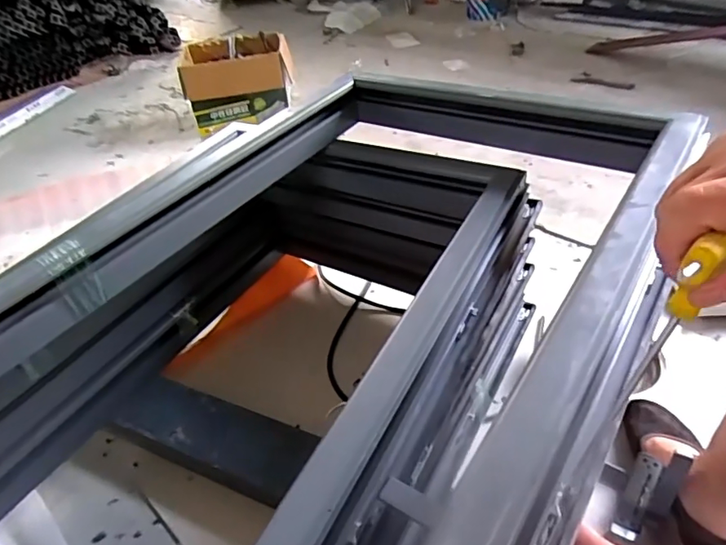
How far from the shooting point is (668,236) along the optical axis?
0.233 metres

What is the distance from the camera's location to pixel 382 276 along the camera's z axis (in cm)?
99.8

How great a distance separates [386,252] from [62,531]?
661 millimetres

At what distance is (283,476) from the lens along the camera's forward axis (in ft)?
2.373

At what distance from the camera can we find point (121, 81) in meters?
2.216

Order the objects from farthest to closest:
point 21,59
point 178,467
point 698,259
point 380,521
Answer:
point 21,59, point 178,467, point 380,521, point 698,259

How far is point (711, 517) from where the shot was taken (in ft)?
1.933

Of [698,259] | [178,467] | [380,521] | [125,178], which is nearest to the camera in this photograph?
[698,259]

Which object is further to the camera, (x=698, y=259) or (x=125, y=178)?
(x=125, y=178)

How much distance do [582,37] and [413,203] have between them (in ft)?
6.186

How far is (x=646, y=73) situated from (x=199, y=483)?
6.500 feet

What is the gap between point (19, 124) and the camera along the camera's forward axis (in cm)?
186.2

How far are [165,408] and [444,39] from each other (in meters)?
2.110

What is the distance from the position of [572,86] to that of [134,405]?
1.776 metres

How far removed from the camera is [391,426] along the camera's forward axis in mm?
450

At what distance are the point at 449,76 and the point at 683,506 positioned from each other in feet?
5.941

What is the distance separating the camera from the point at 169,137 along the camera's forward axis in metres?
1.768

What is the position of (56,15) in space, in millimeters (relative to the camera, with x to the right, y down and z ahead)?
(-1266, -1063, 2133)

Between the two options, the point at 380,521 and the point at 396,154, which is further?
the point at 396,154

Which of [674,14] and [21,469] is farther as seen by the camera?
[674,14]

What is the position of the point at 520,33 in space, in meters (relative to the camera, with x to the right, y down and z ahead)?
(0.709, -1.077, 2.330)

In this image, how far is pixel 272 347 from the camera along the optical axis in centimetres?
97.8

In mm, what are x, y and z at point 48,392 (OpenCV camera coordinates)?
(-438, 167, 720)
